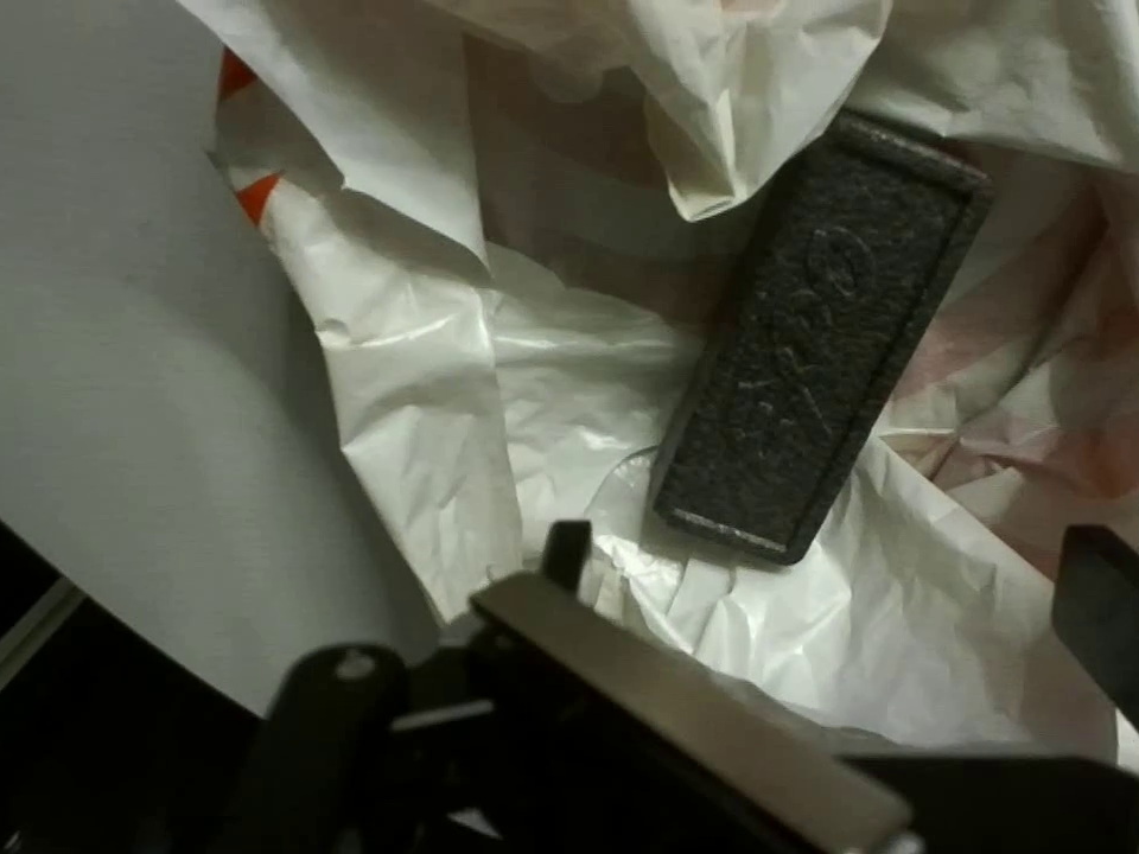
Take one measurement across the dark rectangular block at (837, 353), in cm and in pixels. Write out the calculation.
Physical size ≈ 5.0 cm
Edge pixels: (734, 302), (894, 382)
Size in pixels = √((894 - 734)² + (382 - 302)²) = 179 px
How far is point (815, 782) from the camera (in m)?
0.079
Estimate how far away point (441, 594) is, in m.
0.253
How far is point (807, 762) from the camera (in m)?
0.082
